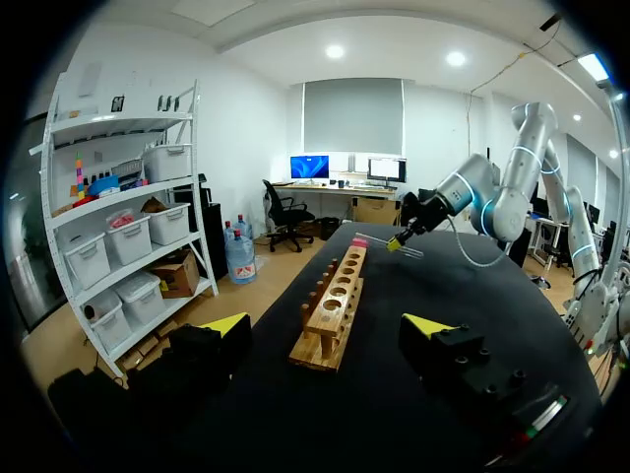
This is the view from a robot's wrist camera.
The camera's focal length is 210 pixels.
how far away is the spot at pixel (386,102) from the camera in this shot 2.27 meters.
whats closer to the camera the spot at pixel (348,200) or the spot at pixel (243,243) The spot at pixel (243,243).
depth from camera for the spot at pixel (348,153) 2.74 meters.
Estimate the distance between the camera and the spot at pixel (330,115). 2.63 meters.
